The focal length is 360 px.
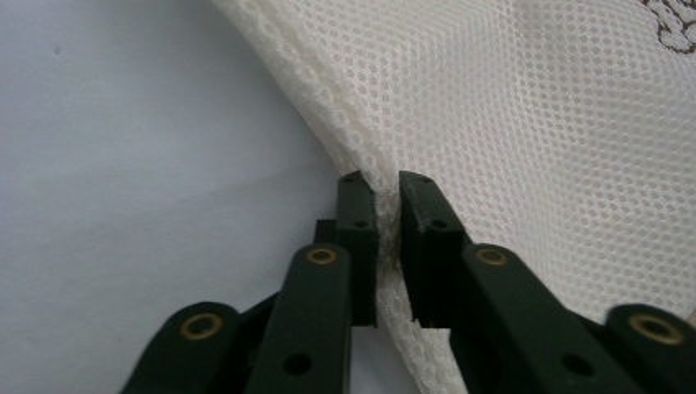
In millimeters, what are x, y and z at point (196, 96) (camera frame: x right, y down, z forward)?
(-53, -35, 123)

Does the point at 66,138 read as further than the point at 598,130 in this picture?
No

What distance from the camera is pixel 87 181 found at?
0.108 meters

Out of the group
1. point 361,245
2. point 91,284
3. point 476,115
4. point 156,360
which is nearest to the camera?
point 156,360

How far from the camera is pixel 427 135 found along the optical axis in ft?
0.417

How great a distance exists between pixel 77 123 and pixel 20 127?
0.014 meters

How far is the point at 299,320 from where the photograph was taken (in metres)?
0.057

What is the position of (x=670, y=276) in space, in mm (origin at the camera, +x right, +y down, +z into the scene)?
(145, 36, 159)

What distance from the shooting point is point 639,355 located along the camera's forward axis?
0.053m

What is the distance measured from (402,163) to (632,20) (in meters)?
0.152

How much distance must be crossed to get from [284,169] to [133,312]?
64 mm

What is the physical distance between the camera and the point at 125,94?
0.379ft

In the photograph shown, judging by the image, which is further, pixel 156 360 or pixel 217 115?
pixel 217 115

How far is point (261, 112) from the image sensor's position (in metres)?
0.128

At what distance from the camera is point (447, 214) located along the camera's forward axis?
82mm

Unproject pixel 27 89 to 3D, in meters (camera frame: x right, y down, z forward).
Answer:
(-0.097, -0.032, 0.106)

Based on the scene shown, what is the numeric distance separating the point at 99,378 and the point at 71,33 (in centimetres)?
10.5

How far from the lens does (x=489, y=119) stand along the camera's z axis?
0.148 metres

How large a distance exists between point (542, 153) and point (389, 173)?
97mm

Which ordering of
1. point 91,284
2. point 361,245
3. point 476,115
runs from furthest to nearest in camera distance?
point 476,115, point 91,284, point 361,245

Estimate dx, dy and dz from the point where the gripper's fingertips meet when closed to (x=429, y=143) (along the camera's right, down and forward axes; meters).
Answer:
(0.019, -0.021, 0.015)

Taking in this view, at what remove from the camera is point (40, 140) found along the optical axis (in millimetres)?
106

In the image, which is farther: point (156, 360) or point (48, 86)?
point (48, 86)

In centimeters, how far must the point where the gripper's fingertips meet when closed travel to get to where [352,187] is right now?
1.9

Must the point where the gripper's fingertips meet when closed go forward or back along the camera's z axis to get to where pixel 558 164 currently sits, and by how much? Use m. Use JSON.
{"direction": "forward", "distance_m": 0.049}

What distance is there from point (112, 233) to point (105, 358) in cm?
3.5

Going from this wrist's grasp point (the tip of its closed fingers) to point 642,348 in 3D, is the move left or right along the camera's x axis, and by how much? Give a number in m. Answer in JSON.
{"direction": "right", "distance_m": 0.035}
